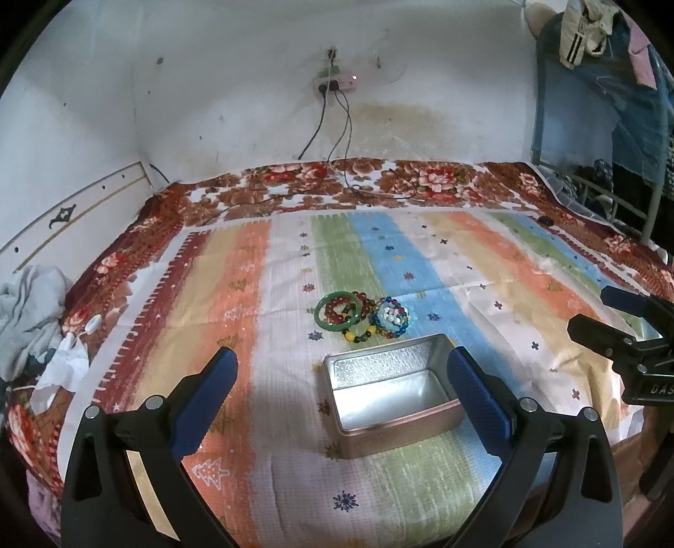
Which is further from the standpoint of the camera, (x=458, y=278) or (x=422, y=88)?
(x=422, y=88)

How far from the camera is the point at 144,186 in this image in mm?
898

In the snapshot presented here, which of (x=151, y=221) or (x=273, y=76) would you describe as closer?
(x=151, y=221)

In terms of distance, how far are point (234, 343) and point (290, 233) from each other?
37.3 cm

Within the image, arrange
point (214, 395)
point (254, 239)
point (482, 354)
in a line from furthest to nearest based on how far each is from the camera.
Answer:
point (254, 239) → point (482, 354) → point (214, 395)

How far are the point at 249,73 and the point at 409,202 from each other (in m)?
0.898

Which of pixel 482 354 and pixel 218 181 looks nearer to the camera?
pixel 482 354

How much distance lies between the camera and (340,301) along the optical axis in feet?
1.427

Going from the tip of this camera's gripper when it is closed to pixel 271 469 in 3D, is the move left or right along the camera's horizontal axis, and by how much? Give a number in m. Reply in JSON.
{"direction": "left", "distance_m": 0.069}

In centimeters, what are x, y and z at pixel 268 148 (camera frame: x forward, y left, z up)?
(103.6, 33.3, 58.9)

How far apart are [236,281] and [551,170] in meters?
1.694

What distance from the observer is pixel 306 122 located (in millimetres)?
990

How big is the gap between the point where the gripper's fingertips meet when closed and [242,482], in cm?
20.1

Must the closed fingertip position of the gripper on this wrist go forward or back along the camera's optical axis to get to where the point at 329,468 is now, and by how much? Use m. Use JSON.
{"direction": "forward", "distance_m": 0.077}

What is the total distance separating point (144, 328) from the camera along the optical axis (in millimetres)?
366

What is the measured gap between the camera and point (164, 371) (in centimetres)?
29.5

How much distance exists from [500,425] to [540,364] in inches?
13.73

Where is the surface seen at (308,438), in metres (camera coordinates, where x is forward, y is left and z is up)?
(0.237, 0.035, -0.171)

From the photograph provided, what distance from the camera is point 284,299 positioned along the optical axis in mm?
440

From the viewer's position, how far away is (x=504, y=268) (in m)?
0.511

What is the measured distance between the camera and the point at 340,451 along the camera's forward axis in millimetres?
224

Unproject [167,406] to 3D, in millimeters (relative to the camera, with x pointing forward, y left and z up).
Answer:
(62, 56, -41)

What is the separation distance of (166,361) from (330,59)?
120.8cm

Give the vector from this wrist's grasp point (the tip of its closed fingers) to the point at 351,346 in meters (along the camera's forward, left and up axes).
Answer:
(0.228, -0.014, -0.061)

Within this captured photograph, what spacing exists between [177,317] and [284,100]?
994mm

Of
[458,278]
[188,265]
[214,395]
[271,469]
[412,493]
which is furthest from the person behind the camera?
[188,265]

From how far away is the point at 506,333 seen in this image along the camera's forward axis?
0.350m
